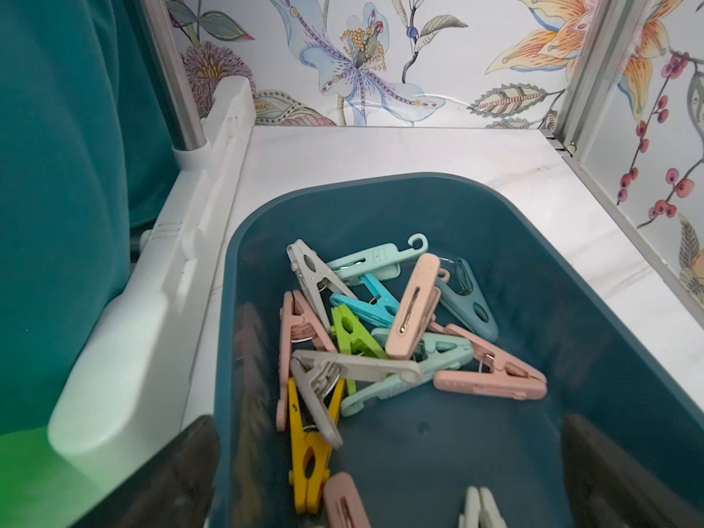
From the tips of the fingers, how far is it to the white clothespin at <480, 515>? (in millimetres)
My estimate: 81 millimetres.
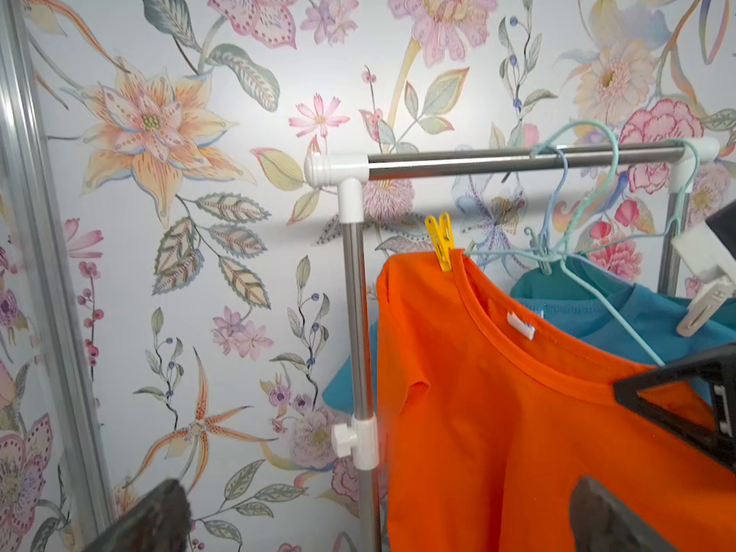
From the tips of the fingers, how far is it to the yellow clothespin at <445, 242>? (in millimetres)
My estimate: 310 millimetres.
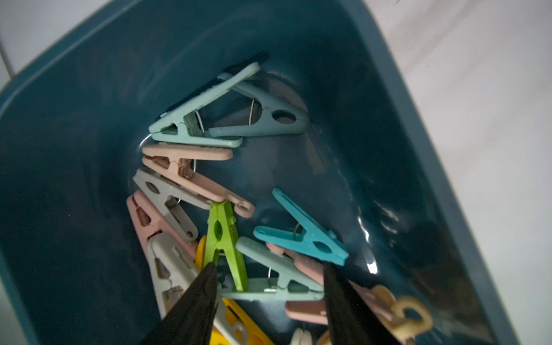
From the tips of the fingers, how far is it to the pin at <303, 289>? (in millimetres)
My estimate: 31 millimetres.
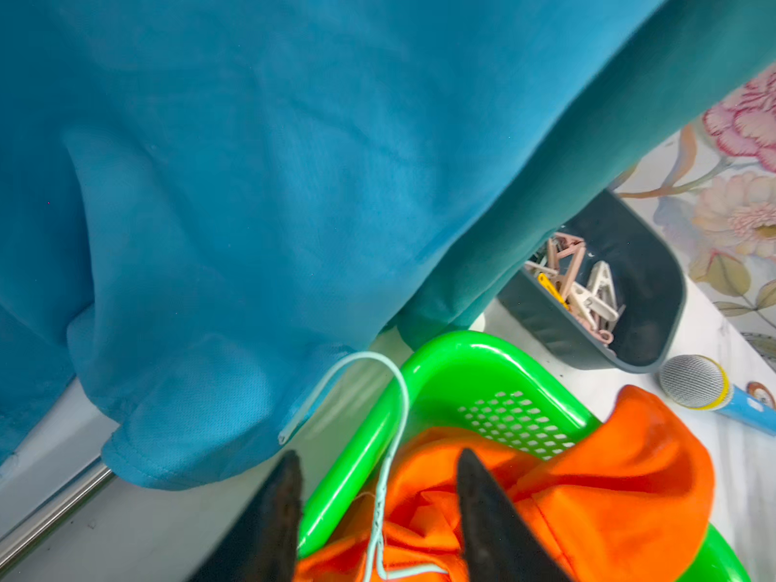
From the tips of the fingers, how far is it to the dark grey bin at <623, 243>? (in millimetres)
My estimate: 387 millimetres.
